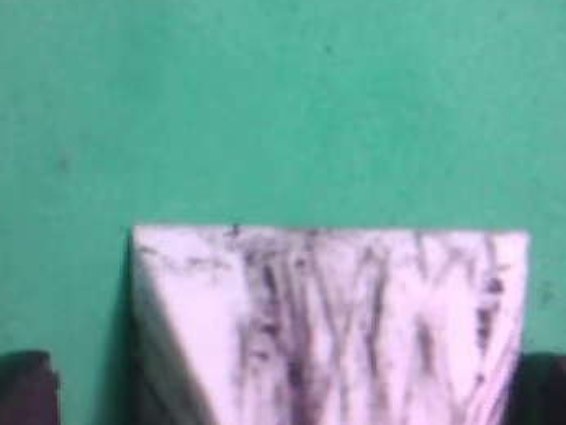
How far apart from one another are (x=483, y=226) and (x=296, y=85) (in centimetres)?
3.5

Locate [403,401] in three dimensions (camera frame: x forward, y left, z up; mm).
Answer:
(111, -16, -26)

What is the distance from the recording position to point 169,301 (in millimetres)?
113

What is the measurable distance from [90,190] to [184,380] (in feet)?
0.100

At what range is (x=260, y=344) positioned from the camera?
0.364 ft

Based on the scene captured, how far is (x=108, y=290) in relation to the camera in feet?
0.396

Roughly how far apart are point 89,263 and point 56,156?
17 mm

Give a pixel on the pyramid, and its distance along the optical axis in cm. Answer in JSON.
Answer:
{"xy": [326, 414], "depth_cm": 11.0}

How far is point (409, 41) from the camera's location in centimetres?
11.8

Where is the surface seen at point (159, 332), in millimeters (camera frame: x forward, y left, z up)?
(114, 17, -17)

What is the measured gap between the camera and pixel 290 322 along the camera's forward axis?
0.364ft

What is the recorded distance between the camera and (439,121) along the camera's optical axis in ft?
0.390

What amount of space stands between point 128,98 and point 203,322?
0.034 meters

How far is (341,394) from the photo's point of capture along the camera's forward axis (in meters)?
0.110

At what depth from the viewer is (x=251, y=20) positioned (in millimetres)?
118
